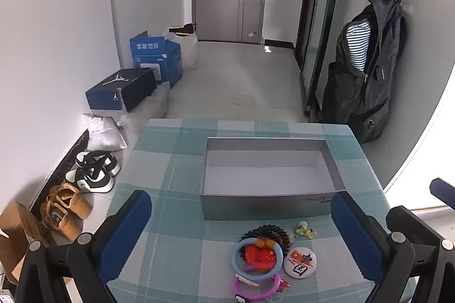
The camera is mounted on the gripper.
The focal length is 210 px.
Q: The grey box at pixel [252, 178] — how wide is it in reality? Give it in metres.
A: 0.12 m
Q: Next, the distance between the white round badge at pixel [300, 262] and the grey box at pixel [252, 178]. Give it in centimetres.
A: 15 cm
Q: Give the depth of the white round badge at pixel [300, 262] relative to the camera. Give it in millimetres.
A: 212 mm
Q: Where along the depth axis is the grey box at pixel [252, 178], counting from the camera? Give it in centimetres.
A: 32 cm
